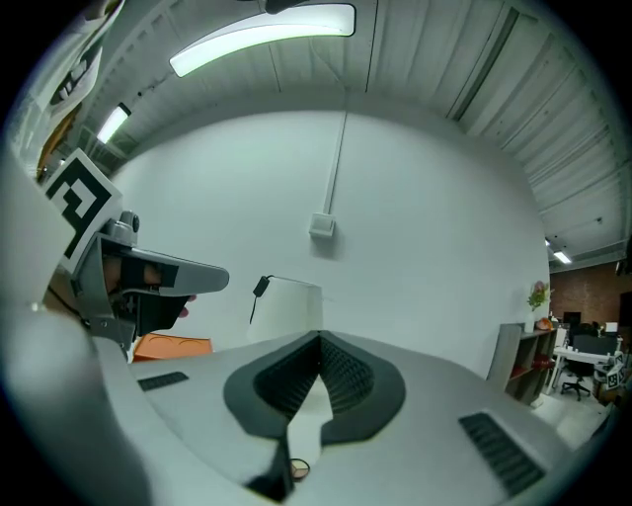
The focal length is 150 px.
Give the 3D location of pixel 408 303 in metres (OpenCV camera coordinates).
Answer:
(0.335, 0.181, 0.490)

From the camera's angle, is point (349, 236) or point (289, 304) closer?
point (289, 304)

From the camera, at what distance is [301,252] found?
552 millimetres

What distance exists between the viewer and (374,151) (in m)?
0.620

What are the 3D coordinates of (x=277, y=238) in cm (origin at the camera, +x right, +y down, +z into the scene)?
(-15.6, -6.4, 57.0)

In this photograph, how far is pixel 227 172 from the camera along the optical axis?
26.12 inches

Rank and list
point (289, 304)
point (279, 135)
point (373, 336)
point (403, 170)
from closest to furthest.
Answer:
point (289, 304)
point (373, 336)
point (403, 170)
point (279, 135)

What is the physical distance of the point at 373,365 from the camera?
6.0 cm

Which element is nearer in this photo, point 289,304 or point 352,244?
point 289,304

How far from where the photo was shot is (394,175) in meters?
0.589

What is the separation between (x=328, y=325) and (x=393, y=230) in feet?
1.420

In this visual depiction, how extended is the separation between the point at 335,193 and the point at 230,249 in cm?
49.8

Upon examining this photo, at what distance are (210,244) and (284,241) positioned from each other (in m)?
0.358

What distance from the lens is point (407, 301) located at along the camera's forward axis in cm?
49.1

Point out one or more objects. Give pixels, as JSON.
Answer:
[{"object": "compact", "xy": [295, 468]}, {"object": "orange box", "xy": [172, 345]}]

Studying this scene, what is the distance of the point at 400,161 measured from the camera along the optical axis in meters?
0.602

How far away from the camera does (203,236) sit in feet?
1.976

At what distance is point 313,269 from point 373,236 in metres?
0.258
